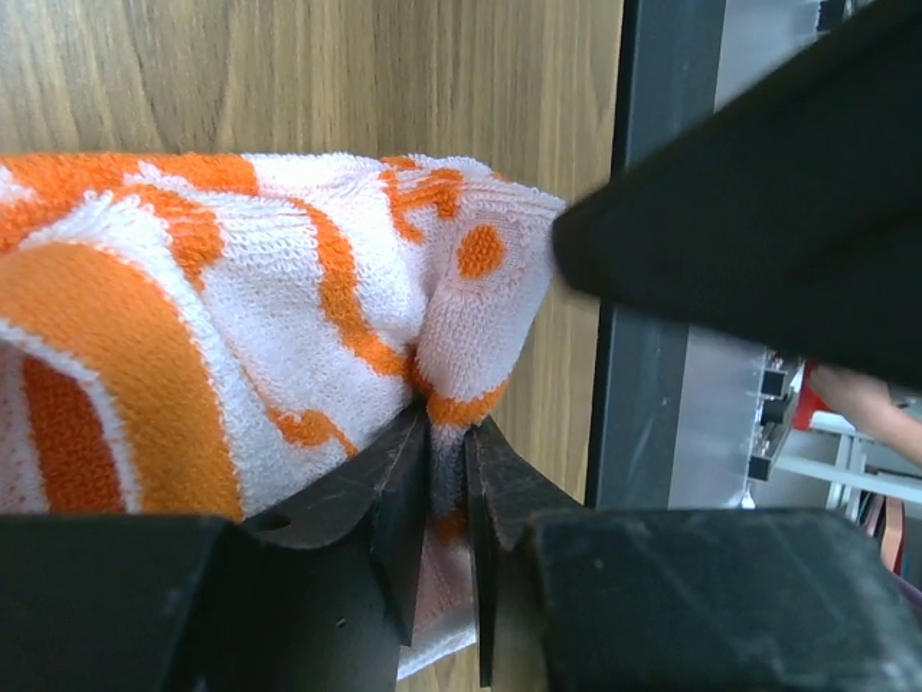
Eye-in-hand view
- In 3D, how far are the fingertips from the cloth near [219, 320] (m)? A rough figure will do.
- About 0.08 meters.
